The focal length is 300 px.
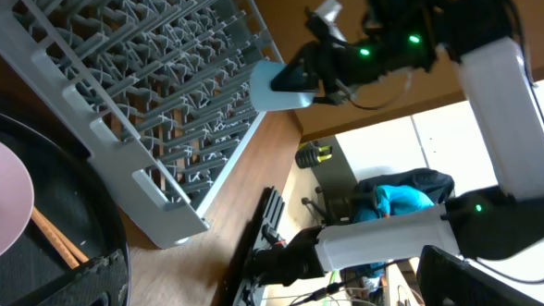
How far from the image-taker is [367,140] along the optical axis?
272.3 centimetres

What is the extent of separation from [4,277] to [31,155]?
0.119m

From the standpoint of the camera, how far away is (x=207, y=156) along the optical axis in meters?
0.523

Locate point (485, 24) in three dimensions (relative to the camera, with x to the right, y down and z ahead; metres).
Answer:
(0.223, -0.134, 0.310)

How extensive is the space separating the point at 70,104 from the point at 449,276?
0.351 meters

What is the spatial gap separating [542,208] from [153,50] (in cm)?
54.4

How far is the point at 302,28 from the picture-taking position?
72.4 centimetres

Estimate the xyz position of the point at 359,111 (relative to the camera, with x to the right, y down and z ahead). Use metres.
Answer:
(0.242, -0.115, 0.829)

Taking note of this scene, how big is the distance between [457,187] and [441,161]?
28.6cm

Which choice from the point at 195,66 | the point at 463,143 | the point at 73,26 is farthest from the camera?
the point at 463,143

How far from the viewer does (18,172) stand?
26.5 centimetres

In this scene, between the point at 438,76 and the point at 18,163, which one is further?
the point at 438,76

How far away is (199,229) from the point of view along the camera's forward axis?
1.225ft

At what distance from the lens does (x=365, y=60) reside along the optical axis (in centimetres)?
38.1

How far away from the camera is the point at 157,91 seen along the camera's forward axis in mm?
474

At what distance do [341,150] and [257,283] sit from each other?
243.0cm

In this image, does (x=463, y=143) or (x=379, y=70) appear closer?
(x=379, y=70)

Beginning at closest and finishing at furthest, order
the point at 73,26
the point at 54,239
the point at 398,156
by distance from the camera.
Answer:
the point at 54,239
the point at 73,26
the point at 398,156

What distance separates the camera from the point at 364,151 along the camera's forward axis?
2.780m

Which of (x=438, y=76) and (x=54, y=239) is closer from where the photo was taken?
(x=54, y=239)

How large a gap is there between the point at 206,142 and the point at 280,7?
398mm

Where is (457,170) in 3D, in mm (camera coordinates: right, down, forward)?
(1581, 150, 2522)

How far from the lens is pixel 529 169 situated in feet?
1.081
